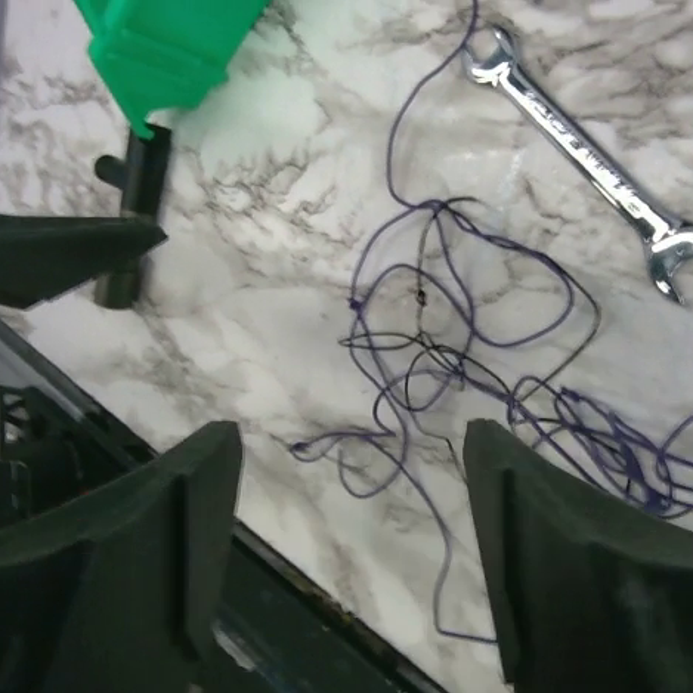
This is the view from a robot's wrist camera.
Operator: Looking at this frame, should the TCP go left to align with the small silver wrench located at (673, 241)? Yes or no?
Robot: no
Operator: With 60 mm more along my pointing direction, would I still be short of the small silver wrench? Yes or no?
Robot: yes
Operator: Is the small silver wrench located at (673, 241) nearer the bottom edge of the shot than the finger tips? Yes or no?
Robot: no
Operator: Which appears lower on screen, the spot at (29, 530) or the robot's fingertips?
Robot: the spot at (29, 530)
